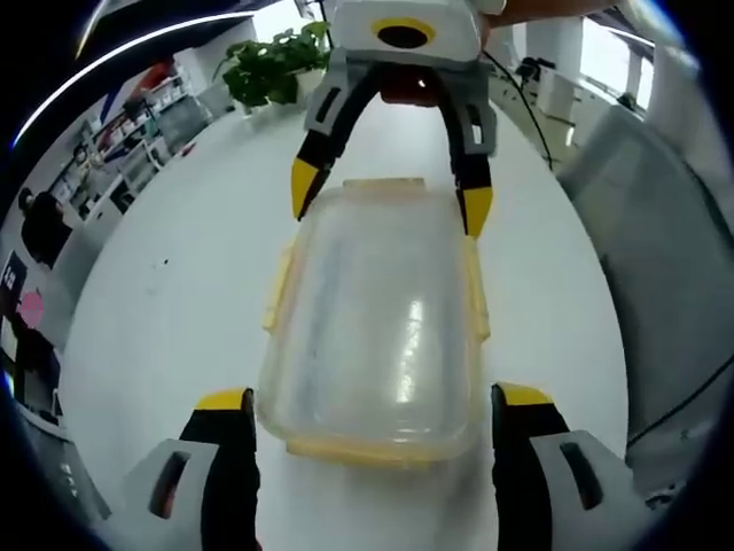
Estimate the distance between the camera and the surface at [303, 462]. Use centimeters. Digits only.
13.8
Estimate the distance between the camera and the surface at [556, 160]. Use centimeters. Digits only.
160.3
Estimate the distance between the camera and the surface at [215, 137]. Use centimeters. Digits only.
63.3
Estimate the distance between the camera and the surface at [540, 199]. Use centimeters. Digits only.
25.2
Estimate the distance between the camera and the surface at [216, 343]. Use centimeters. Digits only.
20.2
